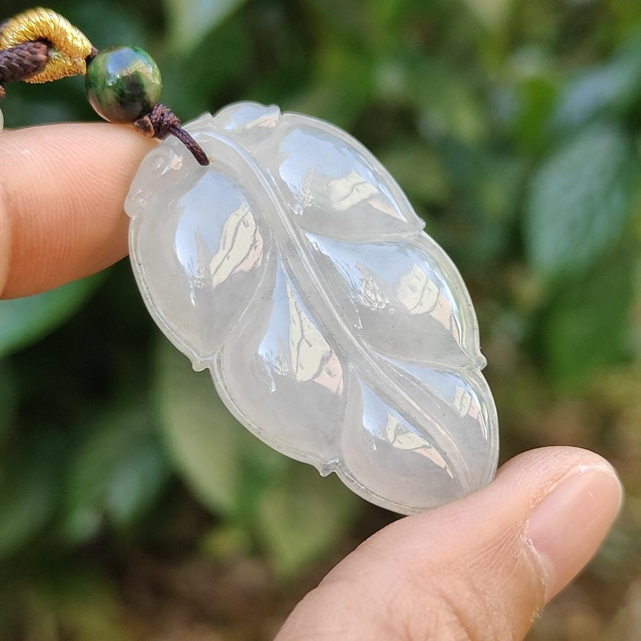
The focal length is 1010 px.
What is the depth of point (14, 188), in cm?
10.9
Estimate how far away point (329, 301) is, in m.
0.100
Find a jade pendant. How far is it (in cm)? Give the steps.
Location: (318, 304)
Edge pixels: (177, 141), (472, 490)
Size in pixels = √((472 − 177)² + (490 − 141)²) = 457 px
Actual size ≈ 4.5 cm
Distance = focal length × actual size ÷ size in pixels = 1010 × 4.5 ÷ 457 = 9.9 cm
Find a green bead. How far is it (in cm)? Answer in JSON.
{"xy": [123, 84], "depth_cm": 10.0}
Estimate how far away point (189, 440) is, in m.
0.142
